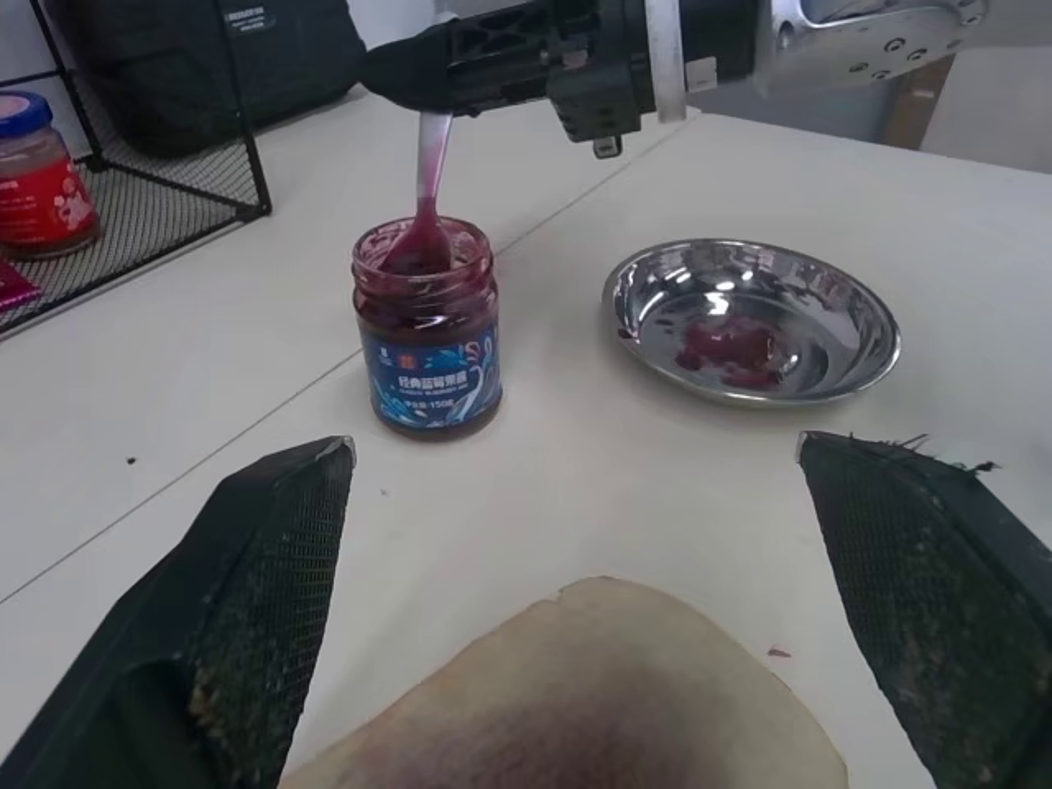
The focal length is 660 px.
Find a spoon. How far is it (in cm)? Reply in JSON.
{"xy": [421, 253], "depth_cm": 24.5}
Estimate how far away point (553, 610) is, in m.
0.20
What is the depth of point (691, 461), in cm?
27.0
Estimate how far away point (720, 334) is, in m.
0.33
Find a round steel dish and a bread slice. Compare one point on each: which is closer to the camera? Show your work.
Round steel dish: at (750, 324), depth ≈ 33.8 cm
Bread slice: at (609, 689), depth ≈ 18.3 cm
Compare the depths: 18.3 < 33.8
Closer to the camera: bread slice
